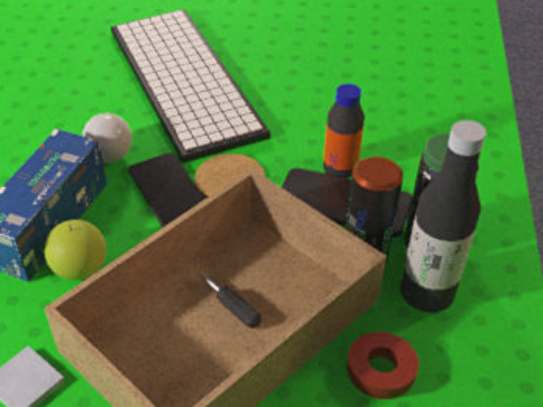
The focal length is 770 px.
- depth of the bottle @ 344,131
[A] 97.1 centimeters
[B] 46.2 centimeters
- A
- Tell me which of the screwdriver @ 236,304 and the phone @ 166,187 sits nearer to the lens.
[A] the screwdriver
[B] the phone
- A
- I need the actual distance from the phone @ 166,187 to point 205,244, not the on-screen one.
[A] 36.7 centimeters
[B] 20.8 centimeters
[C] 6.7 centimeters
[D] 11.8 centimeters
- D
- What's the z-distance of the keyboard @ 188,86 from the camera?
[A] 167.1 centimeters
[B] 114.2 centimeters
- B
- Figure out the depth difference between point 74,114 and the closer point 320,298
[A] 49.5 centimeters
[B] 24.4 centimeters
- B
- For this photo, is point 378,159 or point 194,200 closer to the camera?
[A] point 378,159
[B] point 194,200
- A
